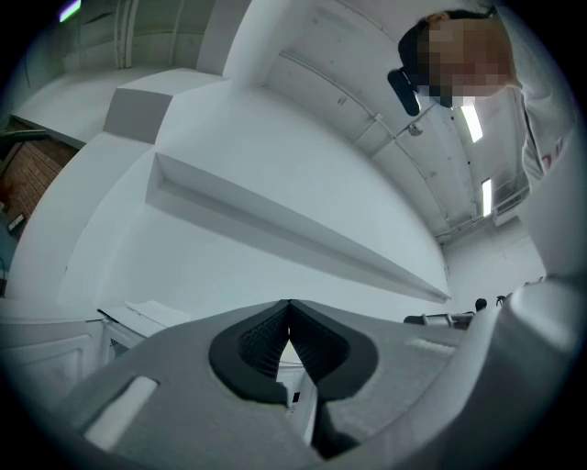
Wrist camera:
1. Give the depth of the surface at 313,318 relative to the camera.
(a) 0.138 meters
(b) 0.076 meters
b
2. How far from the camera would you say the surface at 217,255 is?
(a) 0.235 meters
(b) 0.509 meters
b
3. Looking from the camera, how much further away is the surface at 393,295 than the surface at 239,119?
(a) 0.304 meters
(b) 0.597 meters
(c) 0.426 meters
a
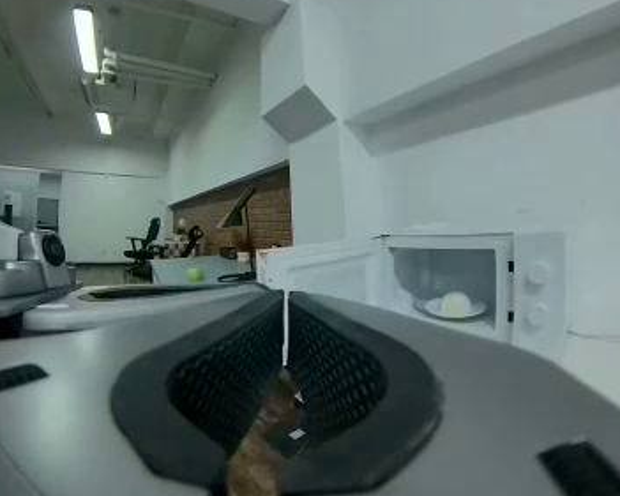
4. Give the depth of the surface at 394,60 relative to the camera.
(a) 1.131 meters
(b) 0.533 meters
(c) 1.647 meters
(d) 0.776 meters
d
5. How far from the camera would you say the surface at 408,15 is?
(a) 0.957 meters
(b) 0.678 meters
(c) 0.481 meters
b
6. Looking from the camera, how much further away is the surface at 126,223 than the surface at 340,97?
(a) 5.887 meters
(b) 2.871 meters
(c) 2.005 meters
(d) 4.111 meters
d
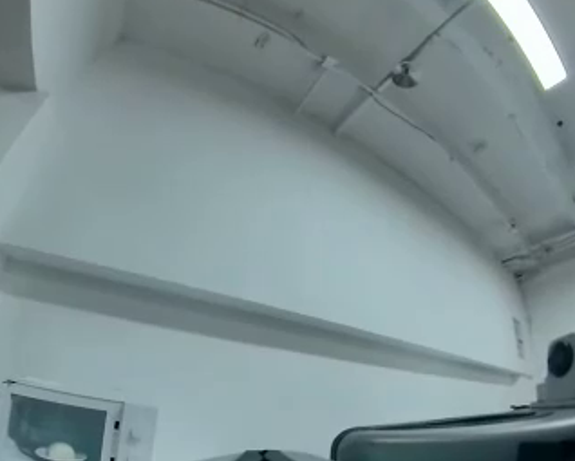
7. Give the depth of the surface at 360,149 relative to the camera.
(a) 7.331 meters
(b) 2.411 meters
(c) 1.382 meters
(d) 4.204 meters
b
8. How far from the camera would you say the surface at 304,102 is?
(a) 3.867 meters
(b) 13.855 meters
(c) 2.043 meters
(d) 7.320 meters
c
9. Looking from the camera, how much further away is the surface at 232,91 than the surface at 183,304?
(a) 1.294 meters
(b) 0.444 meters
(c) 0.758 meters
c
